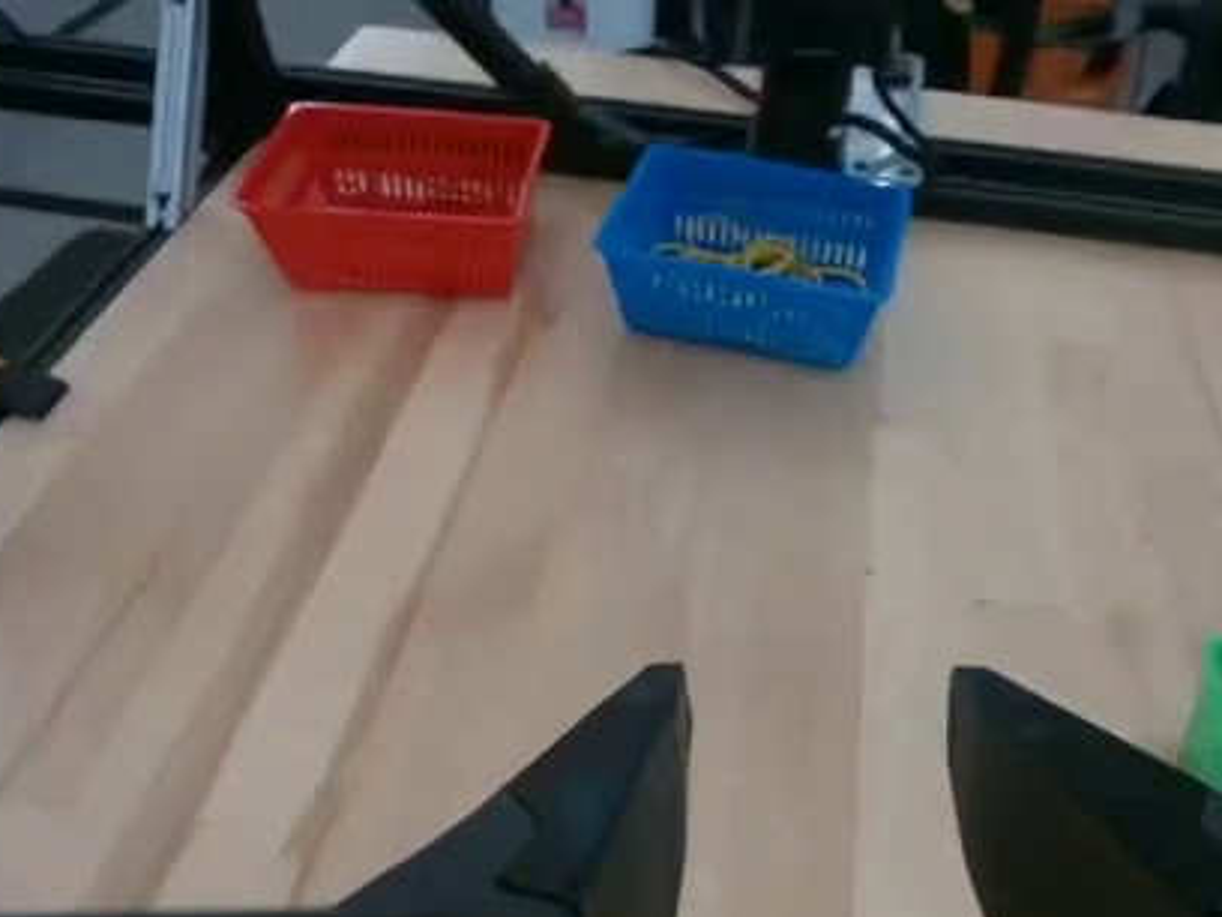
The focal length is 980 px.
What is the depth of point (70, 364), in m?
0.492
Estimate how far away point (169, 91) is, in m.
0.568
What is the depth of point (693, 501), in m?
0.458
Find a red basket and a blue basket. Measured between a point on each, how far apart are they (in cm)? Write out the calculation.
Red basket: at (432, 181), depth: about 59.0 cm
Blue basket: at (711, 199), depth: about 56.9 cm
Gap across the image: about 17.1 cm
Depth gap = 59.0 - 56.9 = 2.1 cm
Total distance = sqrt(gap across the image^2 + depth gap^2) = sqrt(17.1^2 + 2.1^2) = 17.2 cm
